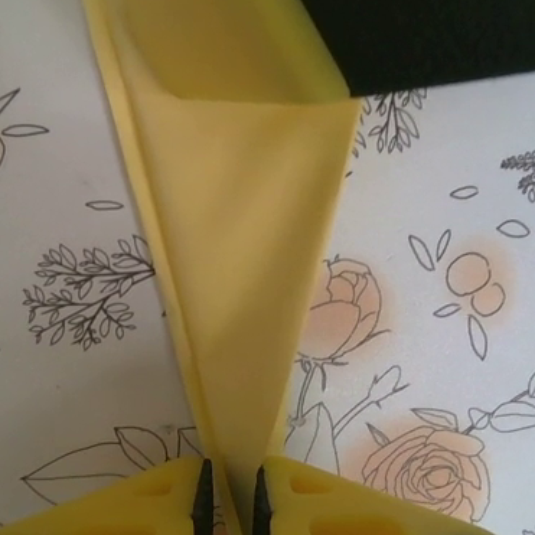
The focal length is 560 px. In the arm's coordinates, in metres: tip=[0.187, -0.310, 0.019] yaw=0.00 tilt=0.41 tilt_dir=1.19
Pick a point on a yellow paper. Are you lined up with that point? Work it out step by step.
Yellow paper: at (237, 180)
Spot straight below the gripper: (227, 469)
Error right in the picture ≈ 0.002 m
Error up in the picture ≈ 0.050 m
Picture right, in the arm's axes = (cos(yaw), sin(yaw)) = (cos(0.00), sin(0.00)) = (1.000, 0.000)
Picture up, in the arm's axes = (-sin(yaw), cos(yaw)) = (0.000, 1.000)
Move = error right × picture right + error up × picture up = 0.002 × (1.000, 0.000) + 0.050 × (0.000, 1.000) = (0.002, 0.050) m
New position = tip + move = (0.187, -0.310) + (0.002, 0.050) = (0.189, -0.260) m
Length of the move = √(0.002² + 0.050²) = 0.050 m
Lined up (within 0.02 m)? 0.050 ≥ 0.02, so no
